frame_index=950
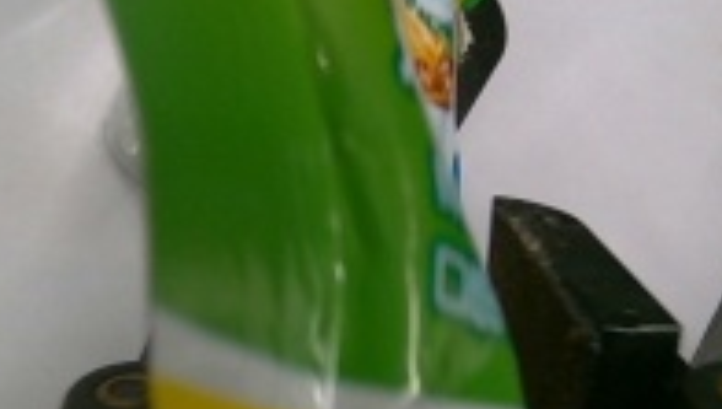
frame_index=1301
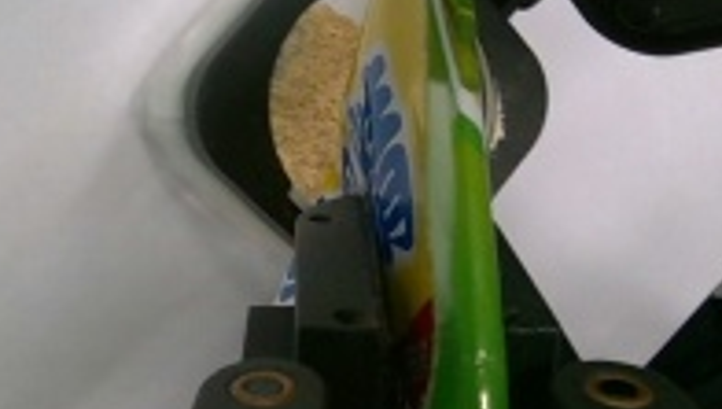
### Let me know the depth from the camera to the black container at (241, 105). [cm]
17.1

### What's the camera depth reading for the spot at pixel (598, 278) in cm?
32.7

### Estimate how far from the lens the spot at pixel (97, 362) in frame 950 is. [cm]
21.7

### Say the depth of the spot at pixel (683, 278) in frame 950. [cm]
34.2

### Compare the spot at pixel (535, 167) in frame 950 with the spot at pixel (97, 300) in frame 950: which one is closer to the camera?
spot at pixel (97, 300) in frame 950

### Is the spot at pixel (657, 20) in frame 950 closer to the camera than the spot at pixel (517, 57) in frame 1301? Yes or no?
No

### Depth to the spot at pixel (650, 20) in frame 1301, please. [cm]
18.5

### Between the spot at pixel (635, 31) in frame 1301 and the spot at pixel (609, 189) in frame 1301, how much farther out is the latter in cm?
13.3

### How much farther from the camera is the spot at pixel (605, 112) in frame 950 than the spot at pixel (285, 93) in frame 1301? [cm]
17.1

